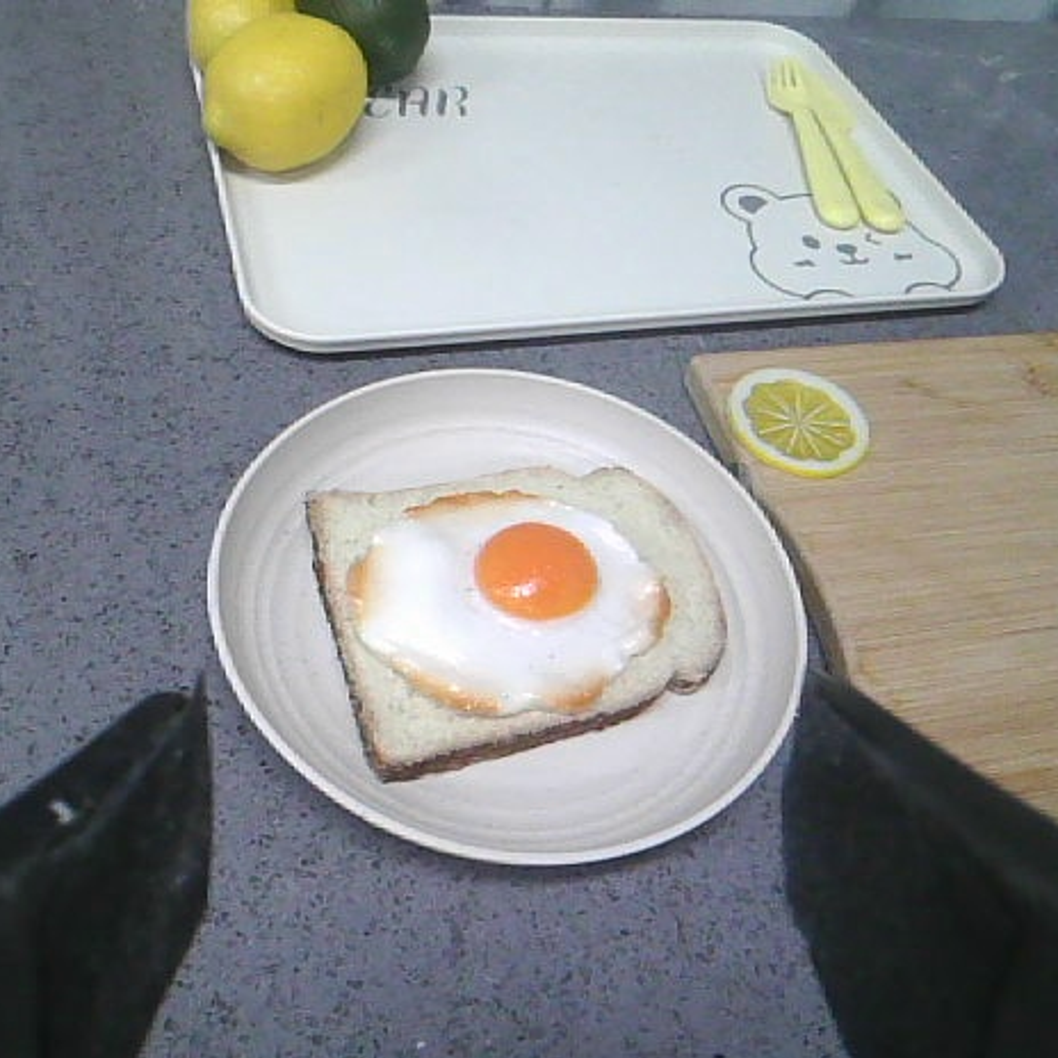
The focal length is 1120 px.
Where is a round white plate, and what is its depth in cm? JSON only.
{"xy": [612, 792], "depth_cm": 35.1}
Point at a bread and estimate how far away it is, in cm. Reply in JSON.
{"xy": [413, 735], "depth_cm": 33.7}
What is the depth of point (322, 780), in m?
0.319
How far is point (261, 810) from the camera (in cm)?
33.4
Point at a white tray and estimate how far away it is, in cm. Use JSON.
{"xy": [571, 176], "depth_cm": 58.6}
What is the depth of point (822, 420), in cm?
46.2
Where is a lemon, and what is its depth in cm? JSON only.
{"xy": [799, 422], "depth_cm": 46.1}
